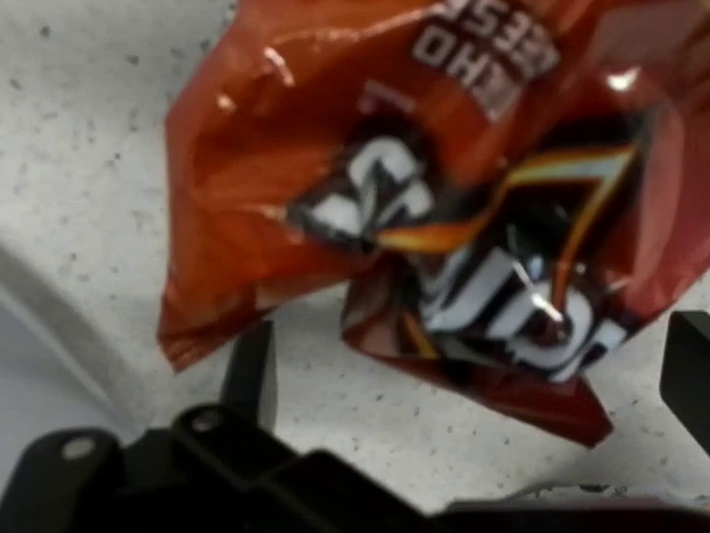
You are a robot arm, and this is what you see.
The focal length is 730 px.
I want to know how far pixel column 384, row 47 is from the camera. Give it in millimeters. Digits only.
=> 91
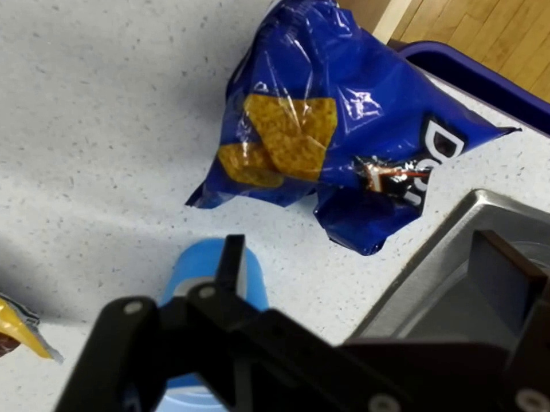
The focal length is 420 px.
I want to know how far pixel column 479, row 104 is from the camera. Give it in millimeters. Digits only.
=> 236
